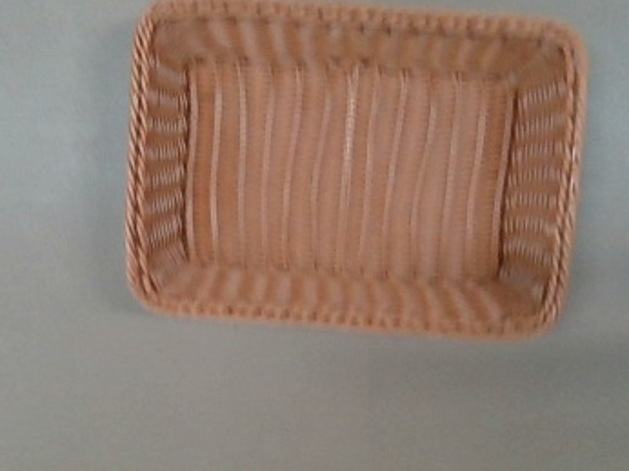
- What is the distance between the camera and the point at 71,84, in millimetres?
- approx. 596mm
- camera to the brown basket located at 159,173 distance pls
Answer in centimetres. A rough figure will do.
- approx. 56cm
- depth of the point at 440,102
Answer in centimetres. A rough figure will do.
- approx. 60cm
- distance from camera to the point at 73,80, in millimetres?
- approx. 596mm
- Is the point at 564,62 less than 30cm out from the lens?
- no
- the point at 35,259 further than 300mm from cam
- yes
